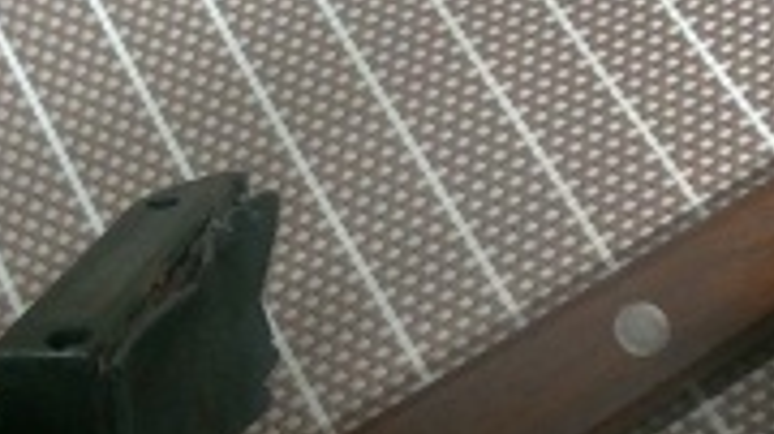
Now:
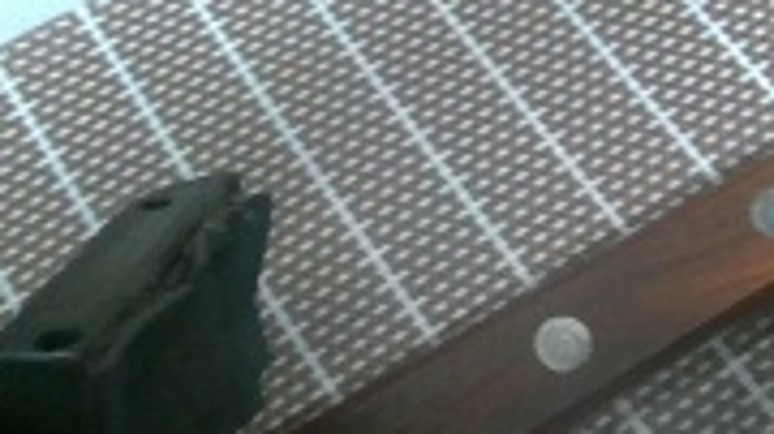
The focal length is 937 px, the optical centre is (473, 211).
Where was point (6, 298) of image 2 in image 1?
[63, 168]
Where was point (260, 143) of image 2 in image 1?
[314, 42]
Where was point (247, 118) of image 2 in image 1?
[303, 17]
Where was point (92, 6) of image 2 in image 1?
out of view
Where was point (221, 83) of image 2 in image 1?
out of view
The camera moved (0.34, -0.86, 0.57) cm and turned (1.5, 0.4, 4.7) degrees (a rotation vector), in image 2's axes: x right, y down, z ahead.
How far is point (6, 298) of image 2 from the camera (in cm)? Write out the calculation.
Match in image 1: (63, 168)
Lens distortion: small
With the camera's turn undone = (63, 168) rotated by (-1.5, -0.4, -4.7) degrees = (54, 227)
Disparity in y = 227 − 298 = -71 px
Pixels from centre = 227 − 211 = 16 px
Depth = (focal length × move down − pixels from centre × move ahead) ÷ disparity = (937 × (-0.86) − 16 × 0.57) ÷ (-71) = (-805.82 − 9.12) ÷ (-71) = -814.94 ÷ (-71) = 11.5 cm
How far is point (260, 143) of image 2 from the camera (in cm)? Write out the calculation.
Match in image 1: (314, 42)
Lens distortion: small
With the camera's turn undone = (314, 42) rotated by (-1.5, -0.4, -4.7) degrees = (296, 81)
Disparity in y = 81 − 143 = -62 px
Pixels from centre = 81 − 211 = -130 px
Depth = (focal length × move down − pixels from centre × move ahead) ÷ disparity = (937 × (-0.86) − (-130) × 0.57) ÷ (-62) = (-805.82 − (-74.1)) ÷ (-62) = -731.72 ÷ (-62) = 11.8 cm
